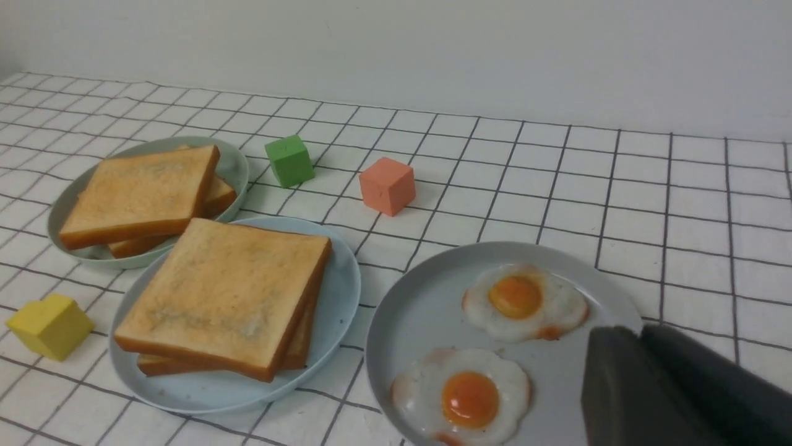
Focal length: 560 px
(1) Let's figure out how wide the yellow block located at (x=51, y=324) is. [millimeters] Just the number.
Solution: 48
